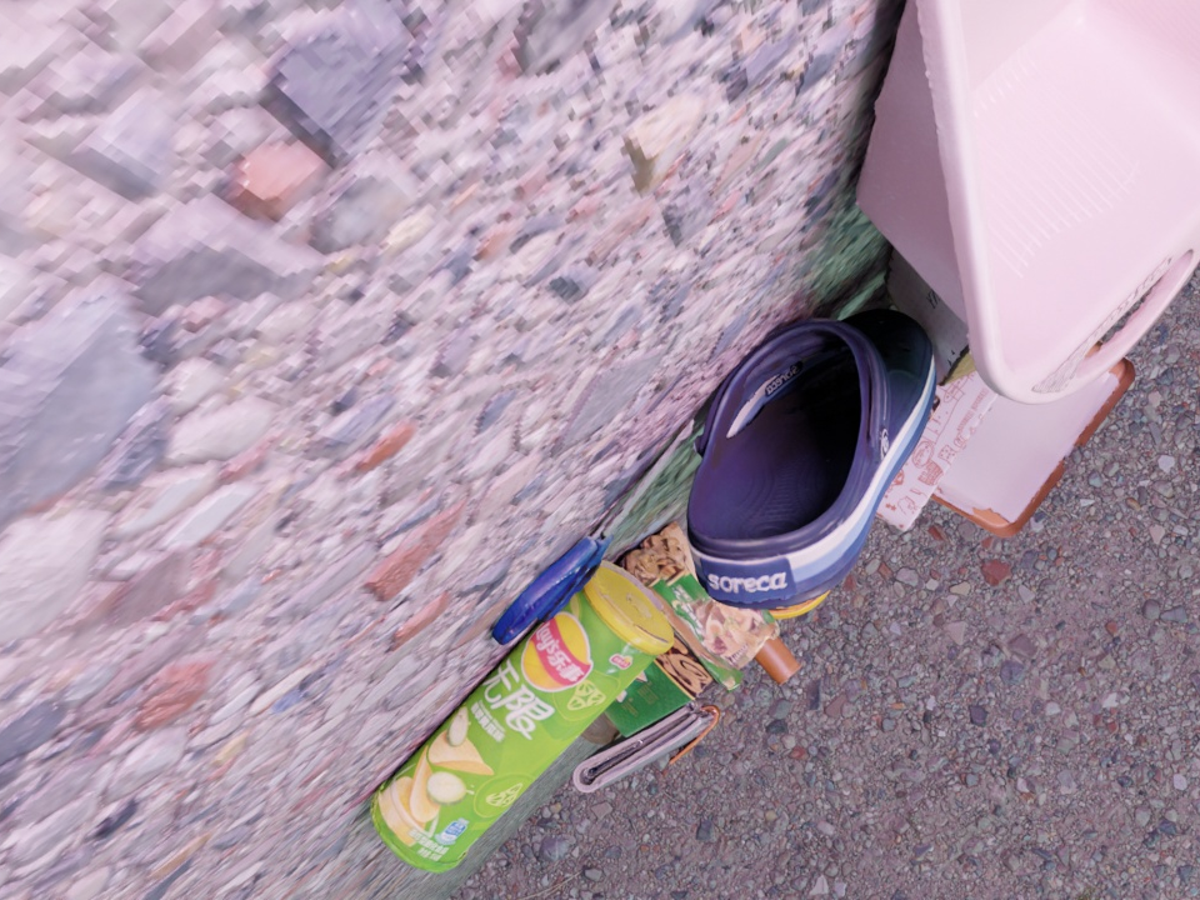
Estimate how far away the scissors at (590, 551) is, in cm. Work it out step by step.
Edge pixels: (699, 431), (495, 641)
Physical size across the view ≈ 16.3 cm
Size in the image = √((699 - 495)² + (641 - 431)²) = 293 px
Focal length ≈ 1150 px
Distance from the camera = focal length × physical size / size in the image = 1150 × 16.3 / 293 = 64.0 cm
